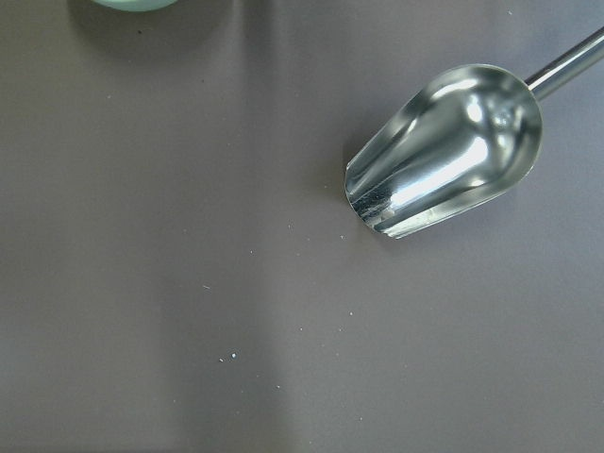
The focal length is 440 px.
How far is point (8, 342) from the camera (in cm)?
36.2
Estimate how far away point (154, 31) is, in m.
0.36
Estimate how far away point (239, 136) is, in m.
0.36
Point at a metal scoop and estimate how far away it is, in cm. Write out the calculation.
Location: (464, 141)
Edge pixels: (442, 75), (525, 173)
Size in the image = sqrt((525 - 442)**2 + (173 - 75)**2) = 128 px
True size ~ 9.5 cm
Distance from the camera = focal length * true size / size in the image = 440 * 9.5 / 128 = 32.7 cm
